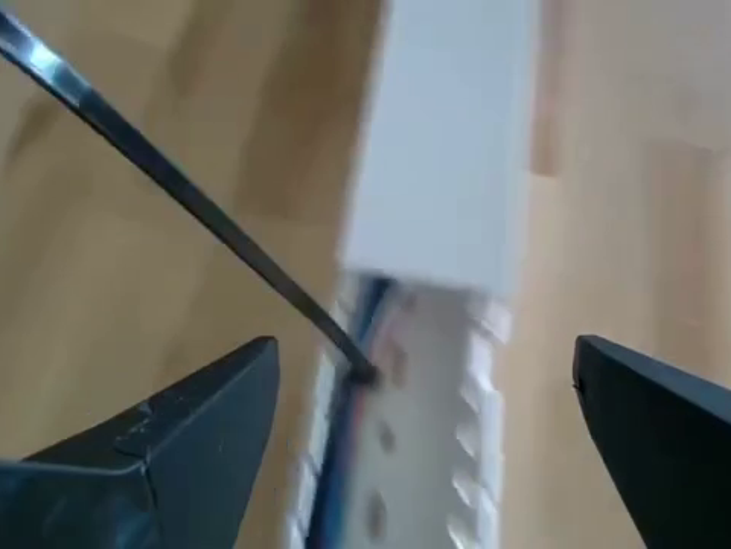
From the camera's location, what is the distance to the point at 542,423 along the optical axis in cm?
17.9

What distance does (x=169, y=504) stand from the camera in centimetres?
6.2

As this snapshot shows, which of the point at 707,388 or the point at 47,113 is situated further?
the point at 47,113

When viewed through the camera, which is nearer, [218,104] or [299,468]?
[299,468]

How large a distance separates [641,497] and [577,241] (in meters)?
0.14

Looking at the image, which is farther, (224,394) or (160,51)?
(160,51)

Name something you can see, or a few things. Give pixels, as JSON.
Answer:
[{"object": "thin dark ziptie strip", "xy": [203, 215]}]

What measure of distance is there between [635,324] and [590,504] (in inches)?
2.80

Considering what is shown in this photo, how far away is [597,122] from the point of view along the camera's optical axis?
0.718 feet

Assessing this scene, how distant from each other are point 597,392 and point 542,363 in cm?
9.7

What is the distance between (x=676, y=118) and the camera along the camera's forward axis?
0.731 feet

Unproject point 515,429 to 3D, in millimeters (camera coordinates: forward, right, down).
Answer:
(178, 55, 56)

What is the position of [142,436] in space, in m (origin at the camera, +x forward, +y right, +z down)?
(0.063, -0.028, 0.020)

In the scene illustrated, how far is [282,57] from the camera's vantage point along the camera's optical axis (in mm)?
218

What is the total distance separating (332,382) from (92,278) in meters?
0.10

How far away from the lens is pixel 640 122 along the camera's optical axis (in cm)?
22.1

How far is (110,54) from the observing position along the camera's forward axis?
0.21 metres

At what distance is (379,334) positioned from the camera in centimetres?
17.5
